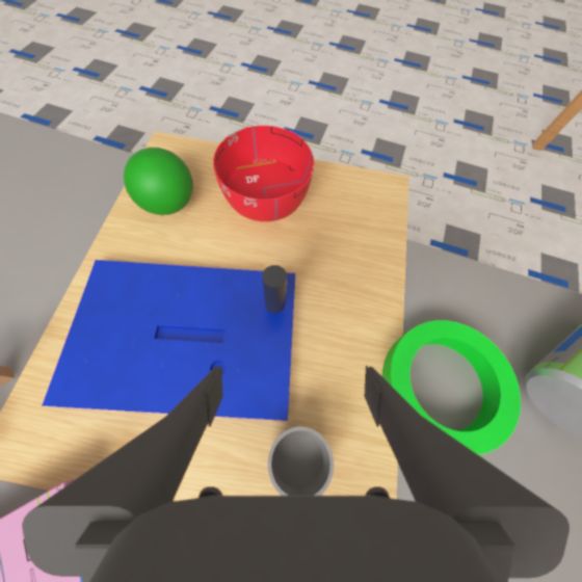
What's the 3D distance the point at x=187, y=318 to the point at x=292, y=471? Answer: about 6.2 inches
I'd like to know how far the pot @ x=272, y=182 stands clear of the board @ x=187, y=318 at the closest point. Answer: about 2.5 inches
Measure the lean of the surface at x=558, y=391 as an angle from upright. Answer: about 0°
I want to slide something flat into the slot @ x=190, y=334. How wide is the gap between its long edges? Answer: about 0.5 inches
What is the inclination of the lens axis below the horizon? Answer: about 66°
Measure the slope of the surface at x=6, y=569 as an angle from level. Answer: about 0°
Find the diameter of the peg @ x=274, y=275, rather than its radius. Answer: about 0.8 inches
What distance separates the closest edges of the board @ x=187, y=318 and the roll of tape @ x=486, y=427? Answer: about 3.3 inches
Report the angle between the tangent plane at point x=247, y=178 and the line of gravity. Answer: about 90°
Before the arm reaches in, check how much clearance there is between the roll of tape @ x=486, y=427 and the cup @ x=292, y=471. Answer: about 2.6 inches
